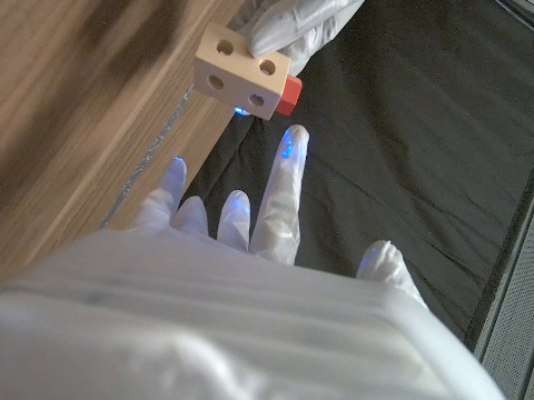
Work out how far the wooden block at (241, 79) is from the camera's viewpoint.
~16.3 cm

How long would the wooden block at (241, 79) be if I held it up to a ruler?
~6.0 cm

